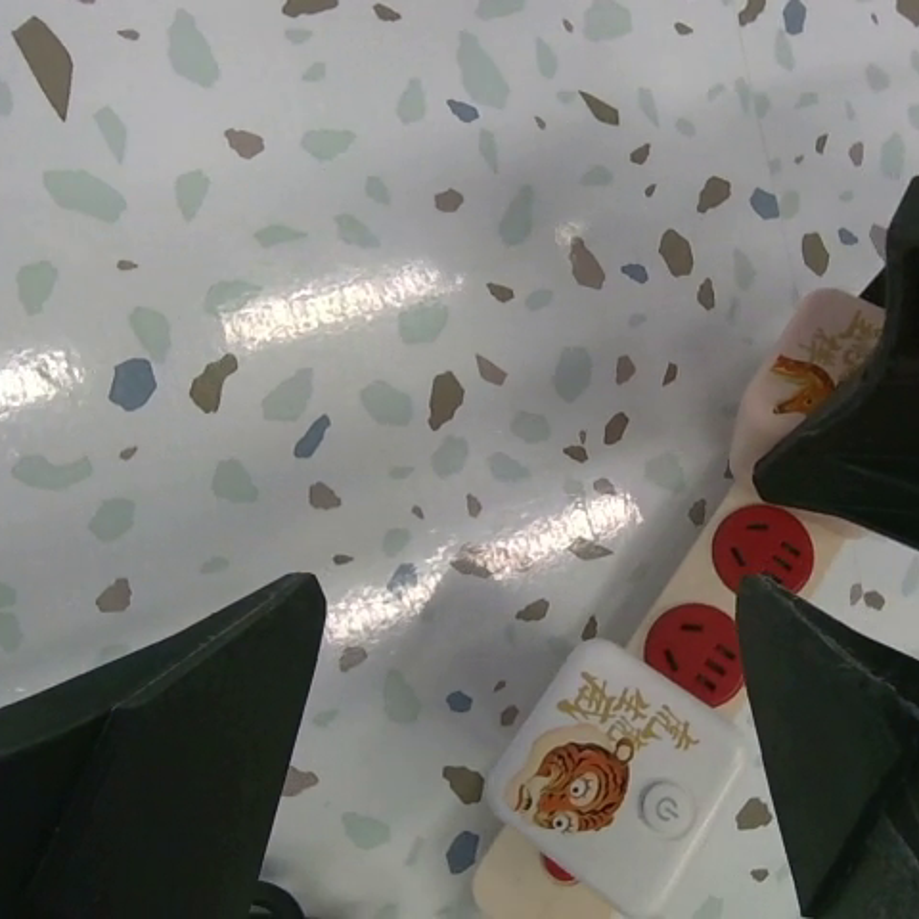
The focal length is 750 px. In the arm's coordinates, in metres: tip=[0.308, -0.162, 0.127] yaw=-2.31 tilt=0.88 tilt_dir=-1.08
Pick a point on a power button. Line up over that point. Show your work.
Power button: pixel (667, 808)
Spot straight below the gripper: (410, 525)
Error right in the image: about 0.049 m
Error up in the image: about -0.067 m
Image right, in the arm's axes = (cos(yaw), sin(yaw)) = (cos(-2.31), sin(-2.31)) = (-0.674, -0.739)
Image up, in the arm's axes = (-sin(yaw), cos(yaw)) = (0.739, -0.674)
Move = error right * image right + error up * image up = 0.049 * (-0.674, -0.739) + (-0.067) * (0.739, -0.674) = (-0.083, 0.009) m
New position = tip + move = (0.308, -0.162) + (-0.083, 0.009) = (0.225, -0.153) m
Distance to move = sqrt((-0.083)^2 + 0.009^2) = 0.083 m
Lined up before the move (within 0.02 m)? 0.083 >= 0.02, so no
